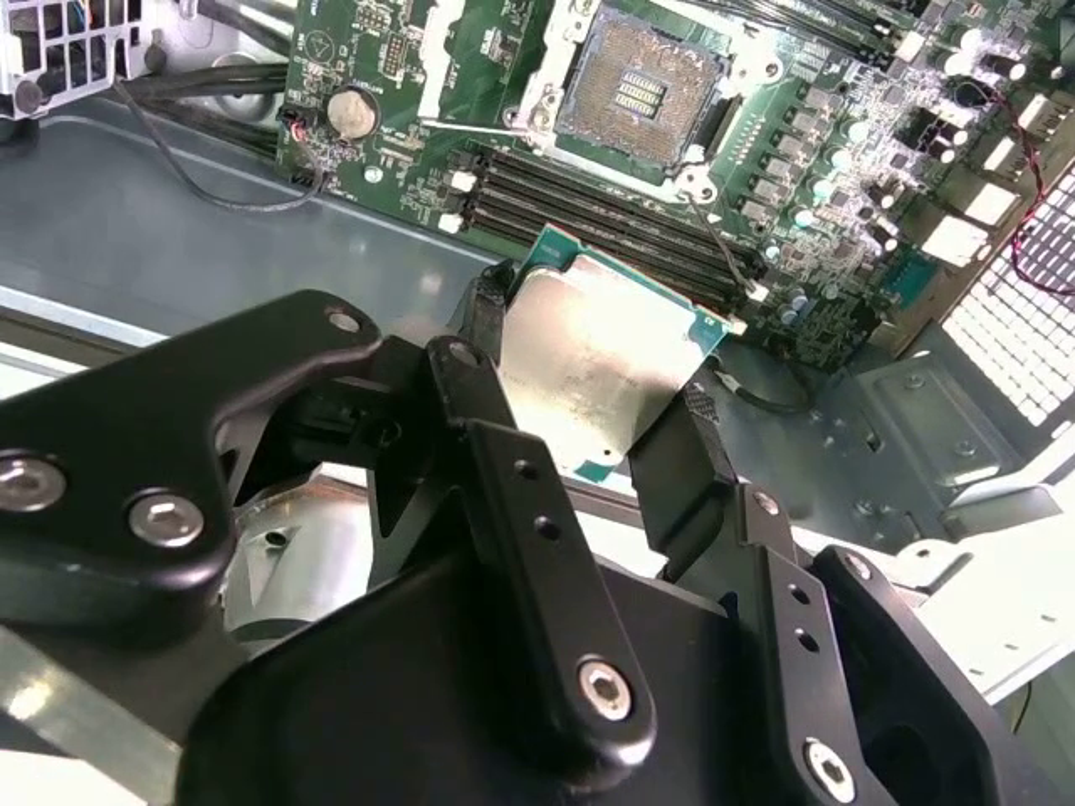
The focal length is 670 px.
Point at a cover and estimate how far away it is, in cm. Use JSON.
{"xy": [511, 69], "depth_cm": 27.8}
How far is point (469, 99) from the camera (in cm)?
28.5
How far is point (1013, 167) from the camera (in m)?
0.278
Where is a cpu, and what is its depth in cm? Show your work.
Position in the image: (597, 378)
Endpoints: (504, 318), (666, 407)
Span in pixels = √((666 − 504)² + (407 − 318)²) = 185 px
True span ≈ 4.3 cm
Distance = focal length × true span / span in pixels = 670 × 4.3 / 185 = 15.6 cm
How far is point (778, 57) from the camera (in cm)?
27.1
